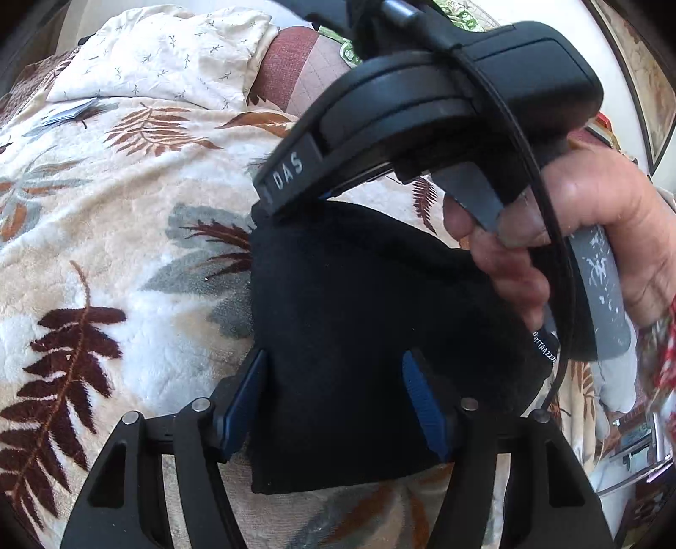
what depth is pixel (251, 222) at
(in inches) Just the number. 7.4
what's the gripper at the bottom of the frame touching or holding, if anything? Its fingers are at the folded black fabric, but it doesn't look like they're gripping it.
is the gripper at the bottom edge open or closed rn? Open, jaws apart
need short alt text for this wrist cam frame Two handheld grippers at black fabric on a bed
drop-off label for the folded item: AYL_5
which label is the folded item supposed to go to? AYL_5
